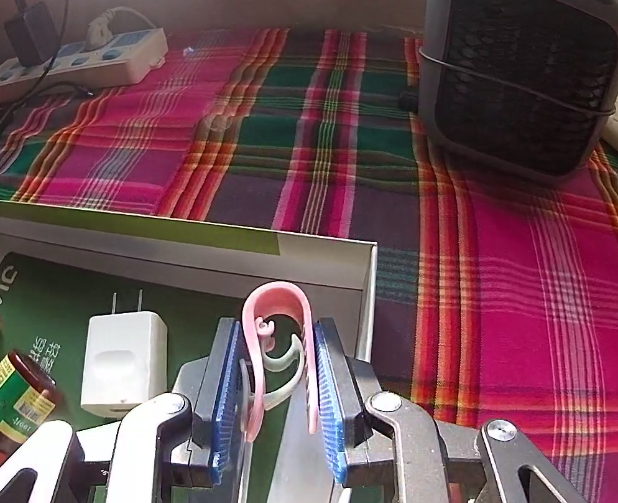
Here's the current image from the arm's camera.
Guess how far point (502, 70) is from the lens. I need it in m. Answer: Approx. 0.165 m
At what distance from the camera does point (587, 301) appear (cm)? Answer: Approx. 16.4 cm
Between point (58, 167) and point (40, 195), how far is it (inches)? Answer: Approx. 1.1 in
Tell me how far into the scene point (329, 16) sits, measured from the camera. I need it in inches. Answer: Approx. 13.1 in
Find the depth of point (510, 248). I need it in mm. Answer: Approx. 184 mm
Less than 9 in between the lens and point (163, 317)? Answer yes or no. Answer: Yes
